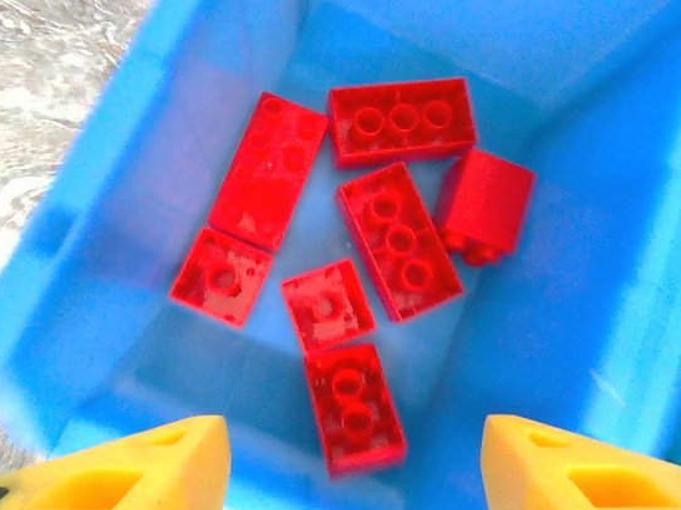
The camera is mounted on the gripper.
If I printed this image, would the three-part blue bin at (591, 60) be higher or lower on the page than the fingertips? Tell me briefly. In the image, the three-part blue bin at (591, 60) appears higher than the fingertips.
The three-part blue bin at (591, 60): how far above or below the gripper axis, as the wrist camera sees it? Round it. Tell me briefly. 6 centimetres up.
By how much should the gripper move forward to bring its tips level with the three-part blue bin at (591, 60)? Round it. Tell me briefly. About 16 centimetres, forward only.
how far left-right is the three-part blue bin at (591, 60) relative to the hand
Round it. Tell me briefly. 10 centimetres right, approximately.
